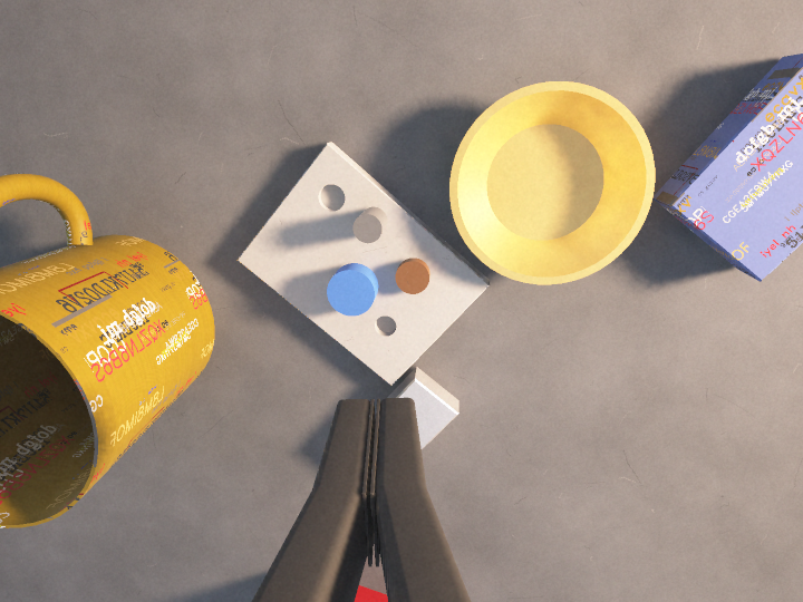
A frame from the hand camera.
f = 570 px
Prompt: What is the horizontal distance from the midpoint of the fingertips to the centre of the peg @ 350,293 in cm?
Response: 3

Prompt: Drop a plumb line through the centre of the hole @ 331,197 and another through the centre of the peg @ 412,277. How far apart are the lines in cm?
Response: 5

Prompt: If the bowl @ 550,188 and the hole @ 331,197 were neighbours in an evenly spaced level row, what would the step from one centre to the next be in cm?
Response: 9

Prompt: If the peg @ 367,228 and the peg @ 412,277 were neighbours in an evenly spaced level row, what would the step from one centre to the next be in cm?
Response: 3

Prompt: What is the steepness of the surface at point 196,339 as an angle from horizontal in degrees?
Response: 89

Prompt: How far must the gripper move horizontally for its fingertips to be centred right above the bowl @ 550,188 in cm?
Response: 7

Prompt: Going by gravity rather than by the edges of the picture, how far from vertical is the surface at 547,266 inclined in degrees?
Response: 39

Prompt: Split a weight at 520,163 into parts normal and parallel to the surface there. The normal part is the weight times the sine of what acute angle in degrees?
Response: 90

